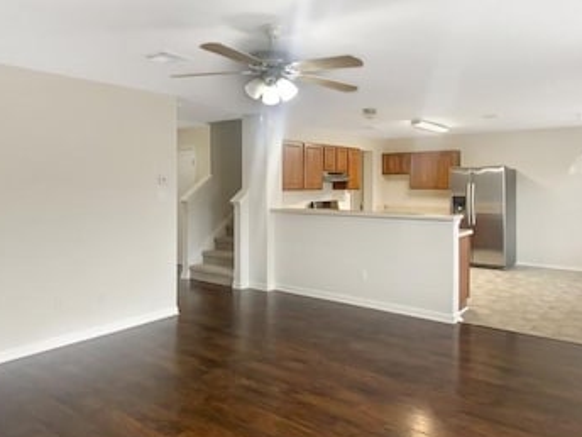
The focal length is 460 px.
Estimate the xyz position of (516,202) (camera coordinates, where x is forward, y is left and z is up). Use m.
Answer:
(8.41, -4.03, 0.34)

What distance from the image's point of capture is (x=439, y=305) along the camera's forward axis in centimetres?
515

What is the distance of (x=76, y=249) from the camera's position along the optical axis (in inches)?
171

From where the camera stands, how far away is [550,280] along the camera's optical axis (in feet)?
23.4

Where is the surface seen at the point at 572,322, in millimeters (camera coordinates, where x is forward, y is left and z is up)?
(5067, -2918, -1039)

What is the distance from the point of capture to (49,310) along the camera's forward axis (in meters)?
4.19

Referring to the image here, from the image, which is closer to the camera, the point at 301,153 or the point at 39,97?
the point at 39,97

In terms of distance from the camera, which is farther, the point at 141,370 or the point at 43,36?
the point at 141,370

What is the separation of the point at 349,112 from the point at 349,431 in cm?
423

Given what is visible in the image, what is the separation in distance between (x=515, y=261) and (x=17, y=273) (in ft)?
25.3

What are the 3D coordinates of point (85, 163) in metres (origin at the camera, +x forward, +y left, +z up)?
(4.31, 1.98, 0.54)

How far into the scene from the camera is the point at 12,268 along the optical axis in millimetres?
3891

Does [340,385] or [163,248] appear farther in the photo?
[163,248]

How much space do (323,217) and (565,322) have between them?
2833 millimetres

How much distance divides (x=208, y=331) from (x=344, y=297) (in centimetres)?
190

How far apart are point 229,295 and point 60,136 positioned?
9.88 ft

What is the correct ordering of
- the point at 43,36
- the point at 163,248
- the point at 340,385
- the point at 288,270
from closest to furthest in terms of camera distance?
the point at 43,36 → the point at 340,385 → the point at 163,248 → the point at 288,270

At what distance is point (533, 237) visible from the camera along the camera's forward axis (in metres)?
8.35

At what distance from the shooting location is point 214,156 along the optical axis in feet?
25.5

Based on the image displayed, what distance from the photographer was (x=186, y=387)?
347 centimetres

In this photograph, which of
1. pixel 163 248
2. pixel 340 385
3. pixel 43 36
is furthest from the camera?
pixel 163 248

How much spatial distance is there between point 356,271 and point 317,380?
7.61 ft

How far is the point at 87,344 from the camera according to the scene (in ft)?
14.2
